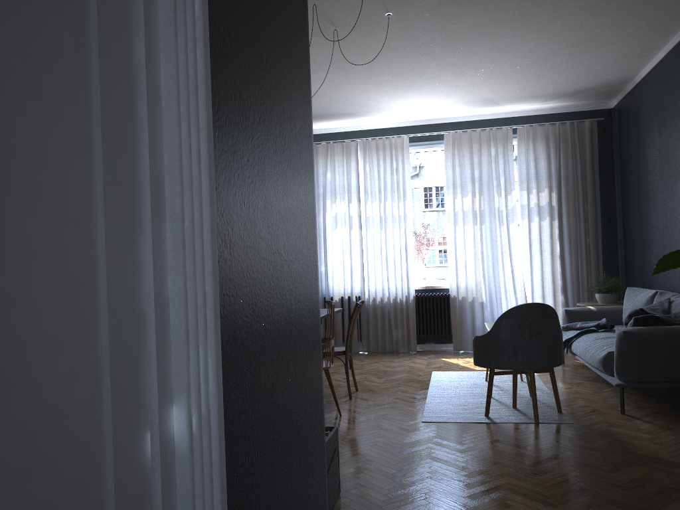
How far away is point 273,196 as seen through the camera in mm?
1718

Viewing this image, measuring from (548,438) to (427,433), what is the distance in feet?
2.42

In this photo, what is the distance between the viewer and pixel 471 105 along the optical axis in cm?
706

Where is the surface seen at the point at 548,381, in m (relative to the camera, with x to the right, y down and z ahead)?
(1.88, 1.06, 5.33)

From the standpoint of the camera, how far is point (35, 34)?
0.79 meters

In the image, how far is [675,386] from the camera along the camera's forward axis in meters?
3.99

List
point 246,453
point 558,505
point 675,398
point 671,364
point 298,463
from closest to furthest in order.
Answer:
point 246,453 < point 298,463 < point 558,505 < point 671,364 < point 675,398

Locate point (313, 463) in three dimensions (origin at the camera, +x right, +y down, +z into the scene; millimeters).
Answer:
(-91, 692, 2050)

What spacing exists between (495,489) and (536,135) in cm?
541

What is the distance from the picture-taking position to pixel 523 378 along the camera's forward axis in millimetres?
5482

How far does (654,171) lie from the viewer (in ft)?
19.2

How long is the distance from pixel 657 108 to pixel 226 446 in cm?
585

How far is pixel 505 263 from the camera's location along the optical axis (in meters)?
7.25

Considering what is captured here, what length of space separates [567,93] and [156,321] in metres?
6.75

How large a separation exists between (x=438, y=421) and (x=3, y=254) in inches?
146

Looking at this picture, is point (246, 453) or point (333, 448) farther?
point (333, 448)

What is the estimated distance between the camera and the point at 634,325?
421 centimetres

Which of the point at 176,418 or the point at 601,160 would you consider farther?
the point at 601,160

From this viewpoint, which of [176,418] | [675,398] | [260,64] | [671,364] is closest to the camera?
[176,418]

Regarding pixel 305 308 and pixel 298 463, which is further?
pixel 305 308

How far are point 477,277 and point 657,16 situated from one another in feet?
11.5

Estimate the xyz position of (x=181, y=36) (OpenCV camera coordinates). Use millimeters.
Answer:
(-293, -421, 1088)

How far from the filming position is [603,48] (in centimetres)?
536
